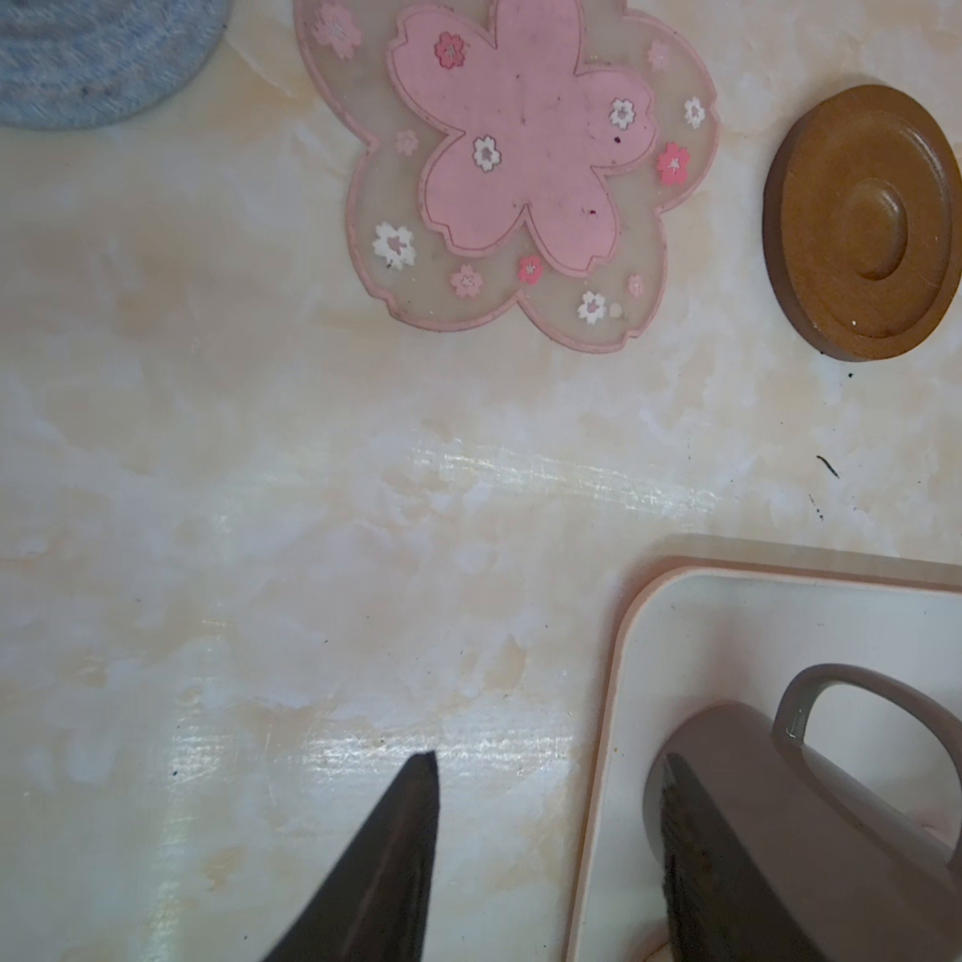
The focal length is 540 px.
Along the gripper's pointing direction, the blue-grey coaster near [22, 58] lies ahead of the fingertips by 4.5 inches.
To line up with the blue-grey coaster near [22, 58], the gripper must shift left.
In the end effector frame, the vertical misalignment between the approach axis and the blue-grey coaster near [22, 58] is 4.6 inches up.
